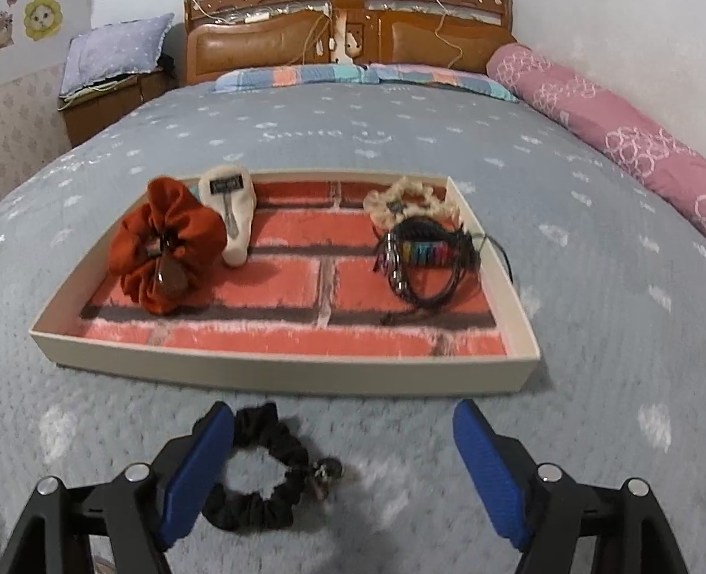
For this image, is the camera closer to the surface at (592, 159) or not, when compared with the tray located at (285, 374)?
No

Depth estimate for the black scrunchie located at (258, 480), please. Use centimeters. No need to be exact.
14 cm

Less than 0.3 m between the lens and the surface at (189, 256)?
Yes

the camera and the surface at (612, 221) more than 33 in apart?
No

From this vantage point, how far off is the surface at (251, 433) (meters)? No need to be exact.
0.15 m

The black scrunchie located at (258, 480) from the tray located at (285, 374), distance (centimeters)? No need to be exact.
6 cm

